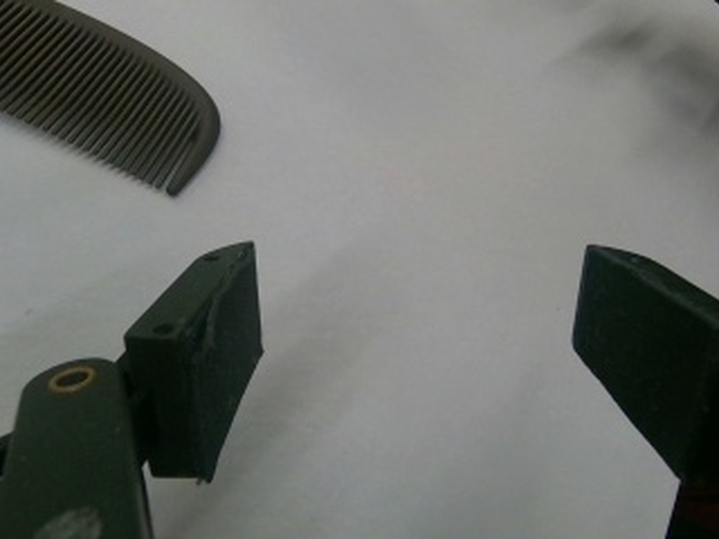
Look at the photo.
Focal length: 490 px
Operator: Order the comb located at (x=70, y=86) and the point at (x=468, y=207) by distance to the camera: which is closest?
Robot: The comb located at (x=70, y=86), by the look of it.
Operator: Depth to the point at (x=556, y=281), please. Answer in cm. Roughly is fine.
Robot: Close to 20 cm.
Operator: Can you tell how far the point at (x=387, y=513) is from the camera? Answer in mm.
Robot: About 133 mm.
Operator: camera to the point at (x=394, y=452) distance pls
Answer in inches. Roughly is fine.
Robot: Somewhere near 6 in.
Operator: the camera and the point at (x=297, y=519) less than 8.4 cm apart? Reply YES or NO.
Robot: NO
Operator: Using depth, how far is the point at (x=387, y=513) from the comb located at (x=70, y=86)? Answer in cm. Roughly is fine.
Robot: It comes to 17 cm.
